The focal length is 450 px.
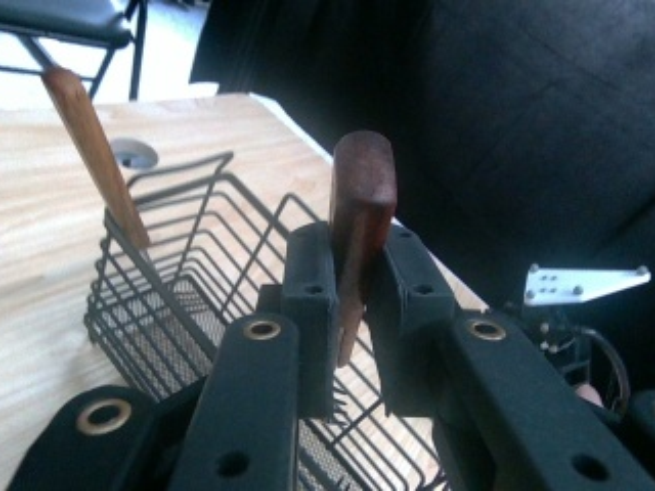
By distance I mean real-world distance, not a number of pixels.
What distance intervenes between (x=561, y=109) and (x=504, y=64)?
190 mm

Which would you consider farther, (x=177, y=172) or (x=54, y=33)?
(x=54, y=33)

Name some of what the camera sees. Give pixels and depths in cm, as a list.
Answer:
- wooden-handled utensil (363,219): 8.7 cm

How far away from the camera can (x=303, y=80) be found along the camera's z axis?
5.160 ft

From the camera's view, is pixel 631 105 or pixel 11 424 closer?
pixel 11 424

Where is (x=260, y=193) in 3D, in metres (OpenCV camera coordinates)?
(-0.073, -0.057, 0.480)

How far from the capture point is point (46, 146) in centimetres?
38.5

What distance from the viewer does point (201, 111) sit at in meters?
0.54

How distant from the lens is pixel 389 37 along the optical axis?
1.35 m

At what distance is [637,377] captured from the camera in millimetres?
1139

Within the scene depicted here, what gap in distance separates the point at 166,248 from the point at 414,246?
0.31 meters

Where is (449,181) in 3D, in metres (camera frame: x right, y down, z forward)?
(0.357, -0.190, 1.327)

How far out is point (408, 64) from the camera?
4.378 ft

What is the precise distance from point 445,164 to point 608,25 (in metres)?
0.49

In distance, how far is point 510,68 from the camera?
118.0cm

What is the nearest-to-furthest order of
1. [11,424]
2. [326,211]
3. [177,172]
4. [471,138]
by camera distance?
[11,424], [177,172], [326,211], [471,138]

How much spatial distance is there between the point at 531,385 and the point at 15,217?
1.219 ft

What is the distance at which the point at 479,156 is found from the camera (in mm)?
1263
